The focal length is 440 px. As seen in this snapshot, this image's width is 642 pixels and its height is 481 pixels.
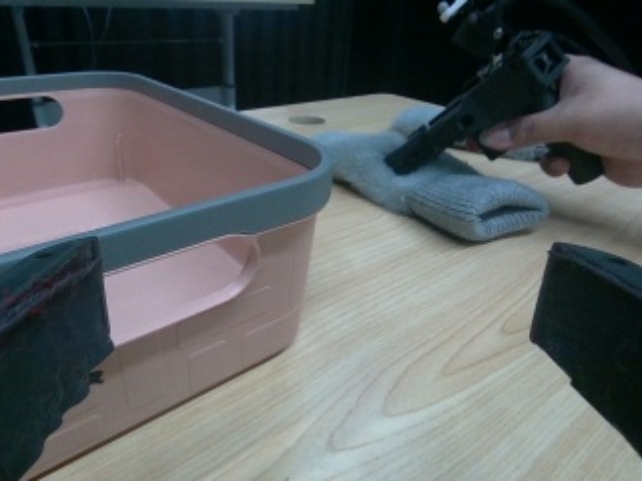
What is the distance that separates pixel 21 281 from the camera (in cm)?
6.2

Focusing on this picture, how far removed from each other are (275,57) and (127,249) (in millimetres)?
2188

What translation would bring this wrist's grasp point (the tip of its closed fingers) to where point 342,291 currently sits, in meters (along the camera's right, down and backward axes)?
(0.013, 0.022, -0.139)

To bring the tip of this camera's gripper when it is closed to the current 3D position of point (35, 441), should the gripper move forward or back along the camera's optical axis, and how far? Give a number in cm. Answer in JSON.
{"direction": "back", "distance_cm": 5.3}

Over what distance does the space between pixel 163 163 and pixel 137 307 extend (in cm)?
13.4

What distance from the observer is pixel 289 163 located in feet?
0.674

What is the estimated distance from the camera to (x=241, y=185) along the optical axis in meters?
0.241

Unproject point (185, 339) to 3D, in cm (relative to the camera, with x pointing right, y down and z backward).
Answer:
(-4.9, 3.6, -15.5)

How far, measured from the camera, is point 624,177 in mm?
325

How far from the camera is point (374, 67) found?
5.269ft

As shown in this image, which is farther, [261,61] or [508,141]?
[261,61]

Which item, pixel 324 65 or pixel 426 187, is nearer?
pixel 426 187

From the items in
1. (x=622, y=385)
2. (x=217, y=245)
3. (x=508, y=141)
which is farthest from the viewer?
(x=508, y=141)

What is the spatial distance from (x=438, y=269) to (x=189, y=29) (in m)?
1.842

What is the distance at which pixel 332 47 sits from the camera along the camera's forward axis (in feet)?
7.416

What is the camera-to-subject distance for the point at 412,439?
0.171 m

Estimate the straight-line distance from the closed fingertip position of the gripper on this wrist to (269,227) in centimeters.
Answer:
4.4

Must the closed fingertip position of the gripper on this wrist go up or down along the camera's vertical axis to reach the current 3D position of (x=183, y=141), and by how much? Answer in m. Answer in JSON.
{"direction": "up", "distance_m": 0.074}

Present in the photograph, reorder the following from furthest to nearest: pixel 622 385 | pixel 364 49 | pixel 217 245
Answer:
1. pixel 364 49
2. pixel 217 245
3. pixel 622 385

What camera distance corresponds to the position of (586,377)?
0.082m

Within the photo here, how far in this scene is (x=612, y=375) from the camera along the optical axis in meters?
0.076

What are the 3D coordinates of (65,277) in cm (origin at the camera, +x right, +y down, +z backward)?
(-4.4, 0.6, -7.0)

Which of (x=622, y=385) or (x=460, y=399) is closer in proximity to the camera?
(x=622, y=385)

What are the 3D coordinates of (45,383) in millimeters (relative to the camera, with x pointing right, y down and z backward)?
(-43, 22, -64)

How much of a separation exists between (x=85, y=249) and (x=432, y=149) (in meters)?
0.300

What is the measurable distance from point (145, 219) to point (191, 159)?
6.69 inches

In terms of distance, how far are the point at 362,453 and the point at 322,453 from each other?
0.049 feet
